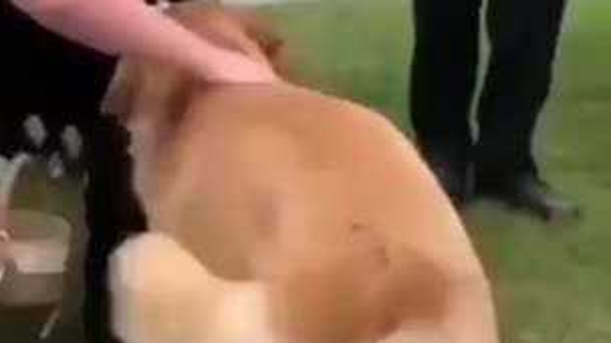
### In this picture, how far from the camera is the wicker basket at pixel (25,257)?
A. 28.2 ft
B. 15.2 ft
B. 15.2 ft

### From the image, estimate how long the wicker basket at pixel (25,257) really is.
A. 1.5 ft
B. 0.9 ft
B. 0.9 ft

